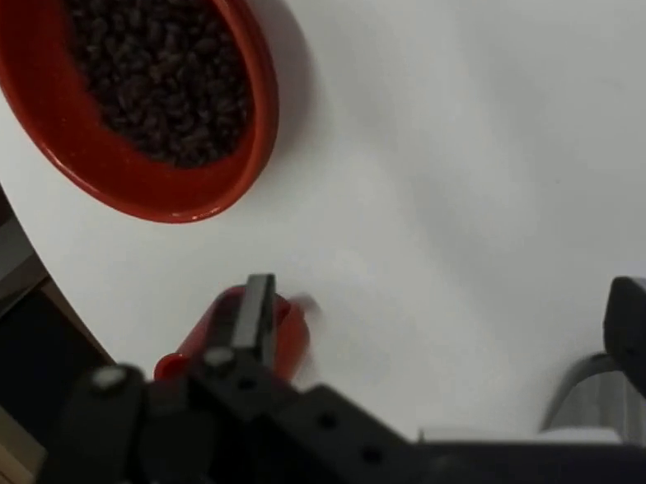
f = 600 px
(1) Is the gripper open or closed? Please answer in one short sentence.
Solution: The gripper is open.
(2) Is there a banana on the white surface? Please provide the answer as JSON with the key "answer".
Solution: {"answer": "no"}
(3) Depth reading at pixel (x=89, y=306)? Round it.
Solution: 0.56 meters.
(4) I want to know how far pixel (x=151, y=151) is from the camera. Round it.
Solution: 0.37 meters.
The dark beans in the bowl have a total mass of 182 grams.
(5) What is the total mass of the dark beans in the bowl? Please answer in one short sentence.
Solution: The total mass of the dark beans is 182 grams.
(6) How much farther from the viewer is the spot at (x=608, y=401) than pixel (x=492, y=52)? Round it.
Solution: 0.06 meters.
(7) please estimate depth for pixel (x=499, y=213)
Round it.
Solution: 0.34 meters.
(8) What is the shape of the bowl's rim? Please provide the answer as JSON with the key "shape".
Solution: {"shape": "round"}
